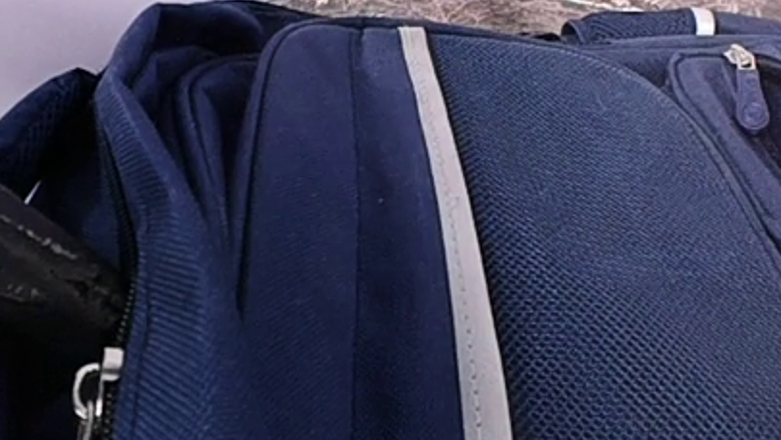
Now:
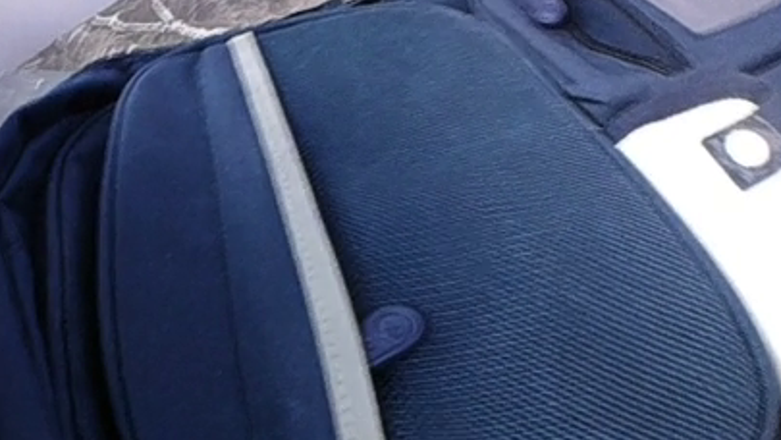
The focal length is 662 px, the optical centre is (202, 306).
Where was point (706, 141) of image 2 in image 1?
out of view
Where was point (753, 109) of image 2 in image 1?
out of view
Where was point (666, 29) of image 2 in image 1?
out of view
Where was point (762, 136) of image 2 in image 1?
out of view
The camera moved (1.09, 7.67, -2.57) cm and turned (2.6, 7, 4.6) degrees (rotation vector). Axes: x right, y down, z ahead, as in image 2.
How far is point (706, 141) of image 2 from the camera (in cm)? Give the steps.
In image 1: out of view, so can't triangulate
Estimated depth: about 15.9 cm
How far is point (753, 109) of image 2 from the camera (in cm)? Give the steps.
In image 1: out of view, so can't triangulate
Estimated depth: about 15.6 cm
